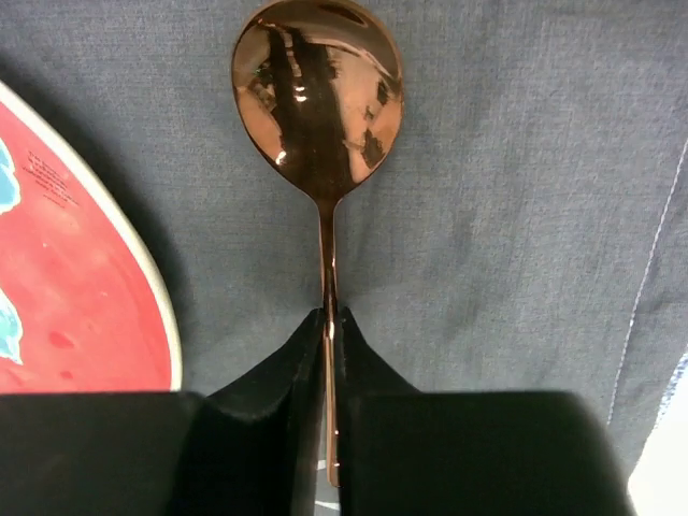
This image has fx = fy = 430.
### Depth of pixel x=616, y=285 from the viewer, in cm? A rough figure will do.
14 cm

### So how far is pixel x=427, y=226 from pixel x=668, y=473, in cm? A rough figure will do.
16 cm

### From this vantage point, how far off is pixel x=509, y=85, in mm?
113 mm

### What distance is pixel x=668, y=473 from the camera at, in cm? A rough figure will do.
18 cm

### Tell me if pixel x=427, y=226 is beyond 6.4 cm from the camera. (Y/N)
Y

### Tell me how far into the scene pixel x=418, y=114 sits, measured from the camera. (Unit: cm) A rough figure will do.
12 cm

